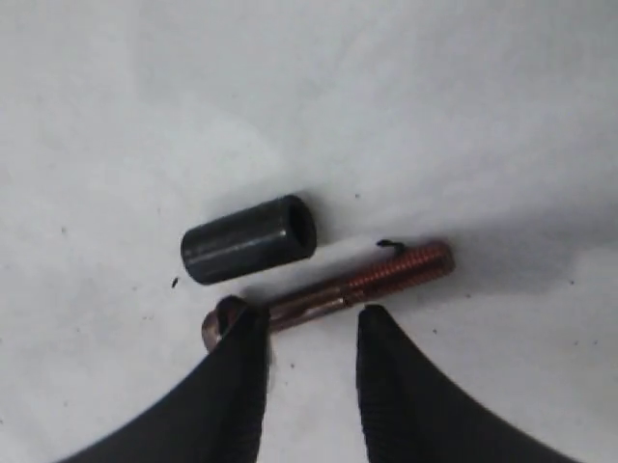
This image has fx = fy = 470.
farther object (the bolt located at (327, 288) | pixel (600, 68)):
The bolt located at (327, 288)
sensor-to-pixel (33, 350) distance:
19.5 cm
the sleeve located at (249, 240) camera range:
13.0 cm
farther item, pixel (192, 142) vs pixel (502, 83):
Pixel (192, 142)
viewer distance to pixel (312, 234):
13.2 cm
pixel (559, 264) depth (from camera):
11.7 cm
